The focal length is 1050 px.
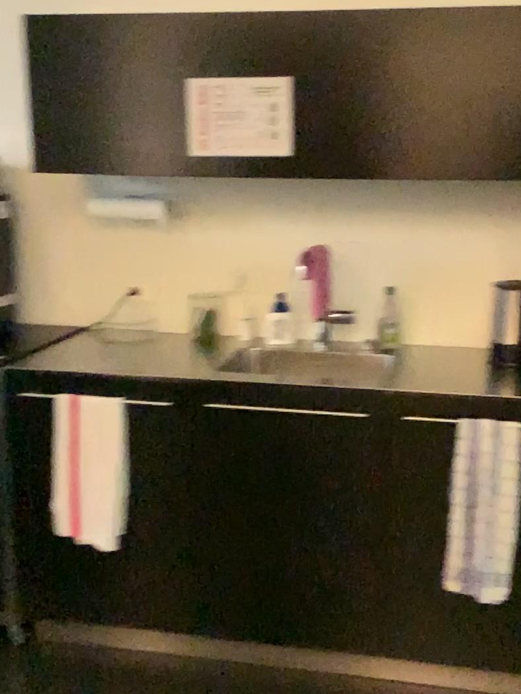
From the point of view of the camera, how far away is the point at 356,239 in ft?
11.0

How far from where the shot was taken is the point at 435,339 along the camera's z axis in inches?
133

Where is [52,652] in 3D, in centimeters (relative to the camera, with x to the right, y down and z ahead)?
(-63, 93, 319)

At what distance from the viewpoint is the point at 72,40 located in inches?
122

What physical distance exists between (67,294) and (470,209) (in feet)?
4.52

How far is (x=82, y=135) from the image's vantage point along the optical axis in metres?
3.11

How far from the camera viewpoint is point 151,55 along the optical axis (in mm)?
3031

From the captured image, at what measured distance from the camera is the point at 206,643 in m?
3.10

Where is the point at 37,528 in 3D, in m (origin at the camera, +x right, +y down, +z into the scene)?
(-0.66, 0.54, 3.14)

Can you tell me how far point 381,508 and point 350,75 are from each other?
119 centimetres

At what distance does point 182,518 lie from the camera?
3.02m

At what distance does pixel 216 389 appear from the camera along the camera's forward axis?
2.94 metres

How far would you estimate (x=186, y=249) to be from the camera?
3.48 m

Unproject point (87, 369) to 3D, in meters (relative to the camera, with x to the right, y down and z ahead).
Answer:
(-0.52, 0.07, 3.17)
